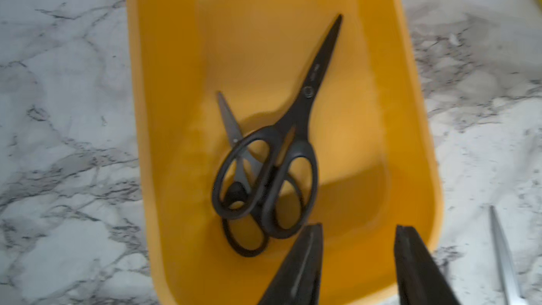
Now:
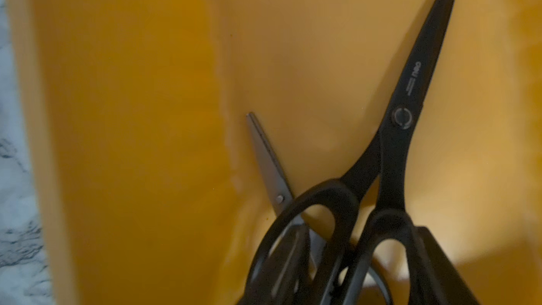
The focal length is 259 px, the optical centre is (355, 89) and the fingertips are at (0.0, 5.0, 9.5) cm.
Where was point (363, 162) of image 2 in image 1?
[286, 116]
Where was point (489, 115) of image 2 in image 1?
[360, 93]
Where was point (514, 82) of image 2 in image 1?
[370, 76]
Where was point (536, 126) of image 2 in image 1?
[380, 98]
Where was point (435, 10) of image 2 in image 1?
[328, 38]
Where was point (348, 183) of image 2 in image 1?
[277, 128]
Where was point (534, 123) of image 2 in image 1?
[380, 97]
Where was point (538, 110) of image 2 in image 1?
[381, 90]
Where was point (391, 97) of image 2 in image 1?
[303, 82]
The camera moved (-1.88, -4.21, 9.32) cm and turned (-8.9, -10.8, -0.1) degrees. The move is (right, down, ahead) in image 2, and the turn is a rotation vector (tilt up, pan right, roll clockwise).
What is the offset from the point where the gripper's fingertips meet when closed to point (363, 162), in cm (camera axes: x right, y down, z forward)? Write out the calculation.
Match in image 1: (286, 116)
Lens distortion: small
Corrected for the turn = (286, 116) rotated by (8.9, 10.8, 0.1) degrees = (337, 75)
Shift in y = 75 − 162 = -87 px
Pixels from centre = 75 − 89 = -14 px
Depth = (focal length × move down − pixels from centre × move ahead) ÷ shift = (259 × (-4.21) − (-14) × 9.32) ÷ (-87) = (-1090.39 − (-130.48)) ÷ (-87) = -959.91 ÷ (-87) = 11.0 cm
Right of the camera ≈ 0.3 cm
Down from the camera ≈ 2.9 cm
Offset = (right, down, depth) − fingertips = (0.3, 2.9, 11.0) − (0.0, 5.0, 9.5) = (0.3, -2.1, 1.5) cm
Would closing now pinch that exact spot? no
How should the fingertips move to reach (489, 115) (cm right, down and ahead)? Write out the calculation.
Match in image 1: (360, 93)
Lens distortion: small
Corrected for the turn = (360, 93) rotated by (8.9, 10.8, 0.1) degrees = (410, 52)
Shift in x = 410 − 489 = -79 px
Pixels from centre = 410 − 355 = 55 px
Depth = (focal length × move right − pixels from centre × move ahead) ÷ shift = (259 × (-1.88) − 55 × 9.32) ÷ (-79) = (-486.92 − 512.6) ÷ (-79) = -999.52 ÷ (-79) = 12.7 cm
Right of the camera = (x − centre x) × depth ÷ focal length = (489 − 355) × 12.7 ÷ 259 = 6.6 cm
Down from the camera = (y − centre y) × depth ÷ focal length = (115 − 89) × 12.7 ÷ 259 = 1.3 cm
Offset = (right, down, depth) − fingertips = (6.6, 1.3, 12.7) − (0.0, 5.0, 9.5) = (6.6, -3.7, 3.2) cm
Would closing now pinch that exact spot? no
